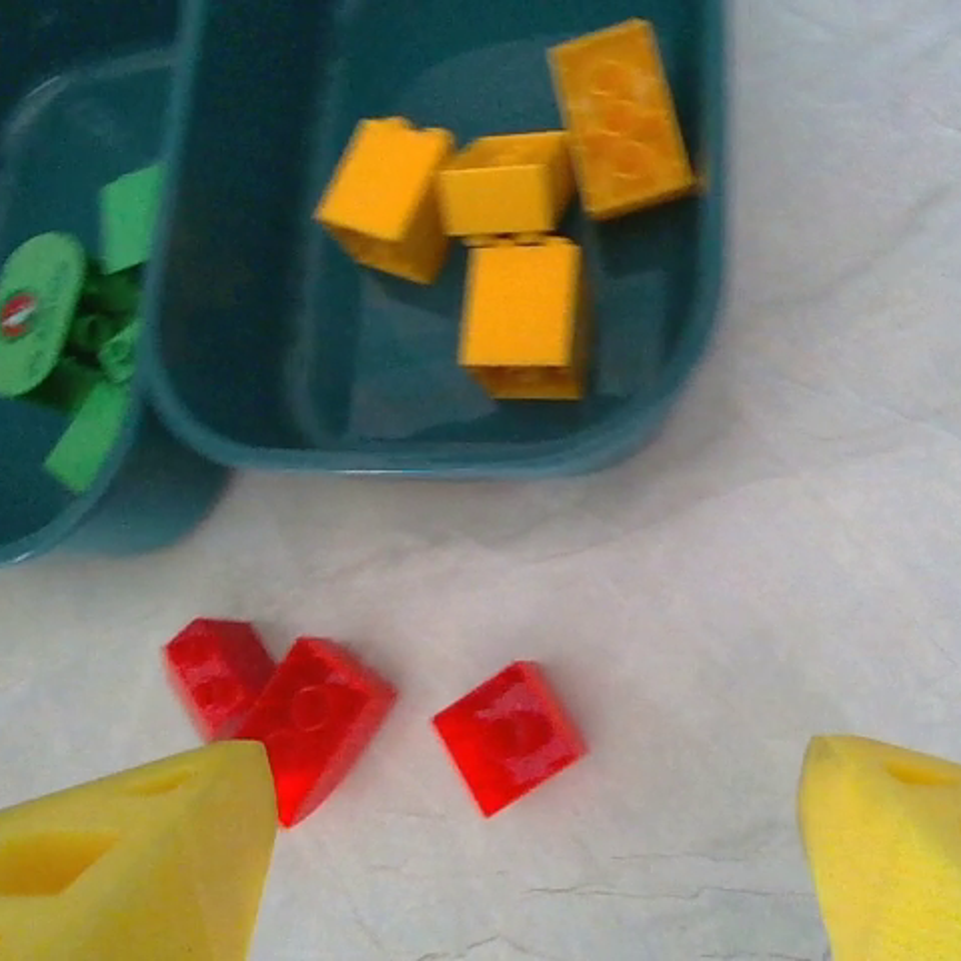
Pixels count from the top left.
For the yellow brick near (523, 335) versus the yellow-orange lego near (607, 75) in the camera frame, the vertical direction is down.
The gripper lines up with the yellow-orange lego near (607, 75) by moving to the right.
For the red lego near (511, 735) versus the yellow brick near (523, 335) in the camera frame, the vertical direction is down.
